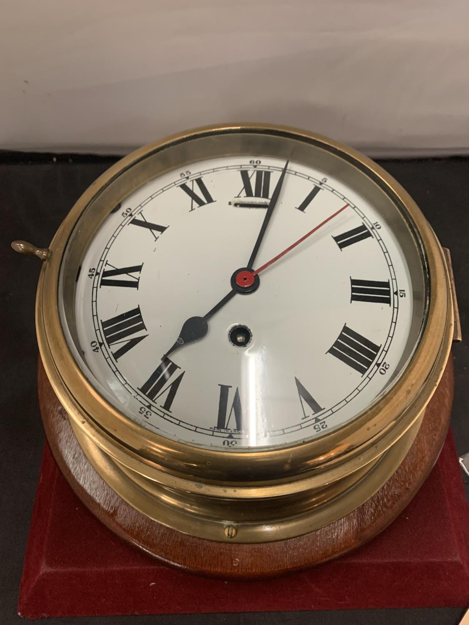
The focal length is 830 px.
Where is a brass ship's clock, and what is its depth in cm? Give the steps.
Location: (246, 331)
Edges: (227, 127), (264, 540)
Apparent size = sqrt((264 - 227)**2 + (540 - 127)**2) = 415 px
Actual size ~ 24.9 cm
Depth = focal length * actual size / apparent size = 830 * 24.9 / 415 = 49.8 cm
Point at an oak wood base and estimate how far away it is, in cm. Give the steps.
Location: (263, 552)
Edges: (88, 505), (413, 496)
Apparent size = sqrt((413 - 88)**2 + (505 - 496)**2) = 325 px
Actual size ~ 20.4 cm
Depth = focal length * actual size / apparent size = 830 * 20.4 / 325 = 52.1 cm
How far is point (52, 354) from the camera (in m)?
0.473
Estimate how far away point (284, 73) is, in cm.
64.8
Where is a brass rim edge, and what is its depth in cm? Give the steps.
Location: (171, 451)
Edges: (52, 382), (449, 348)
Apparent size = sqrt((449 - 52)**2 + (382 - 348)**2) = 398 px
Actual size ~ 22.3 cm
Depth = focal length * actual size / apparent size = 830 * 22.3 / 398 = 46.5 cm
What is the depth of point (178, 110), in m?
0.683
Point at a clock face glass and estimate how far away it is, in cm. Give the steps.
Location: (246, 308)
Edges: (76, 316), (421, 291)
Apparent size = sqrt((421 - 76)**2 + (316 - 291)**2) = 346 px
Actual size ~ 20.8 cm
Depth = focal length * actual size / apparent size = 830 * 20.8 / 346 = 49.9 cm
